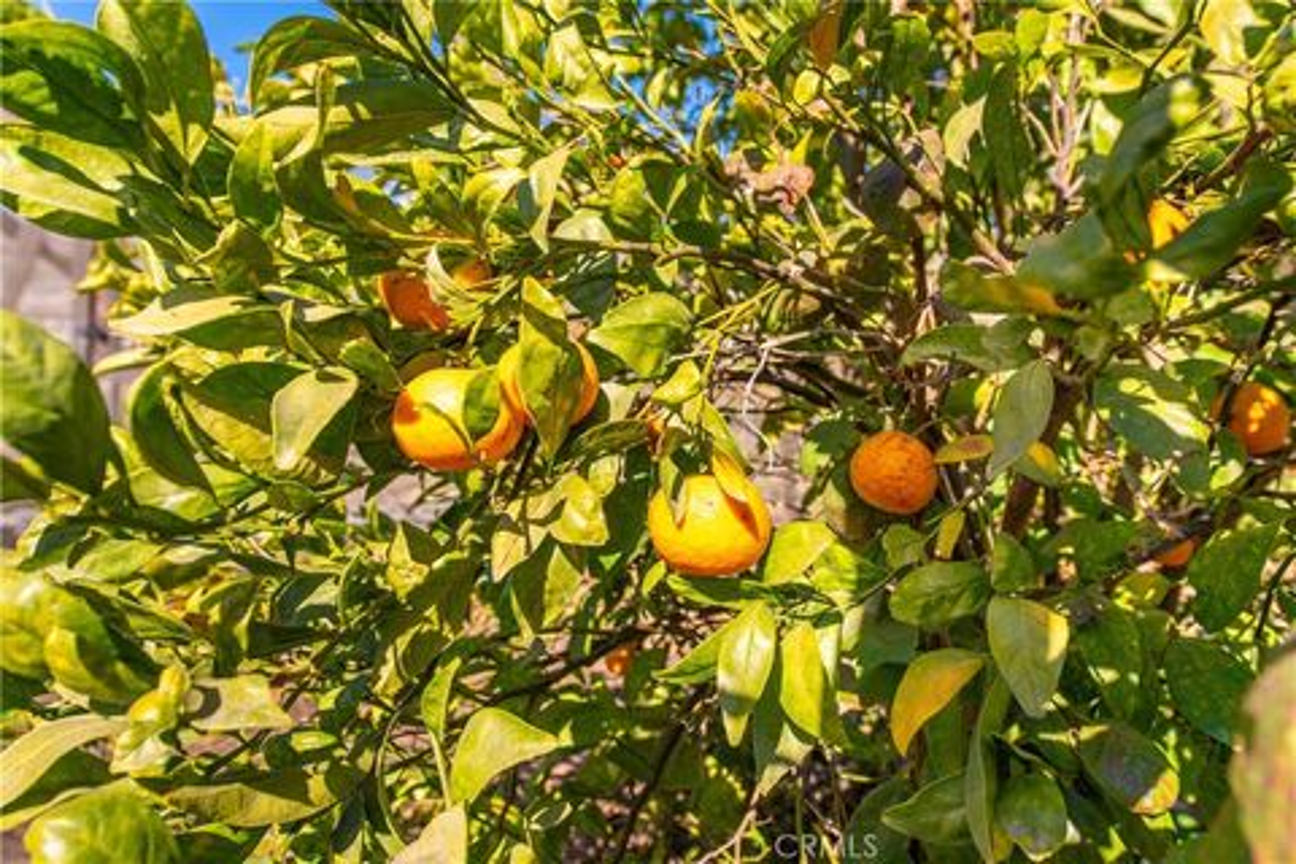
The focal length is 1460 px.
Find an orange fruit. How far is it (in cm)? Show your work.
Position in the image: (446, 422)
Edge pixels: (398, 403), (514, 446)
Size in the image = sqrt((514 - 398)^2 + (446 - 403)^2) = 124 px
Physical size ≈ 6.3 cm
Distance = focal length * physical size / size in the image = 1460 * 6.3 / 124 = 74.2 cm
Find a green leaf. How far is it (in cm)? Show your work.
Position in the image: (357, 117)
Edge pixels: (268, 133), (449, 103)
Size in the image = sqrt((449 - 268)^2 + (133 - 103)^2) = 183 px
Physical size ≈ 9.4 cm
Distance = focal length * physical size / size in the image = 1460 * 9.4 / 183 = 75.0 cm
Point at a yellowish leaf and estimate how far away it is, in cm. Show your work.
Position in the image: (930, 689)
Edge pixels: (892, 738), (965, 652)
Size in the image = sqrt((965 - 892)^2 + (738 - 652)^2) = 113 px
Physical size ≈ 6.0 cm
Distance = focal length * physical size / size in the image = 1460 * 6.0 / 113 = 77.5 cm
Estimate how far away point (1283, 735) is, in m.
0.437
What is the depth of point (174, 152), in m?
0.684
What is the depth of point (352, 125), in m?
0.734
